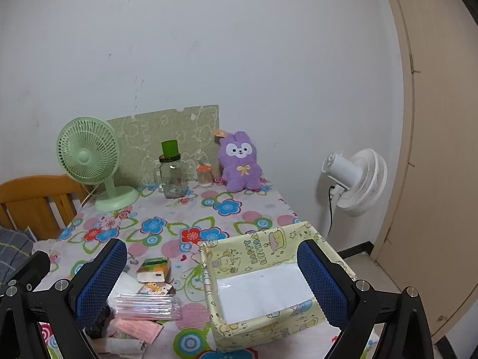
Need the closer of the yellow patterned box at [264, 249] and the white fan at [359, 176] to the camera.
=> the yellow patterned box
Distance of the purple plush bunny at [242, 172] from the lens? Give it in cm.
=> 66.8 cm
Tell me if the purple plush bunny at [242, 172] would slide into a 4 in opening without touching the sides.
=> no
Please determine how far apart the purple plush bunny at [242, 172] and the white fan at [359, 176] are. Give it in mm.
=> 473 mm
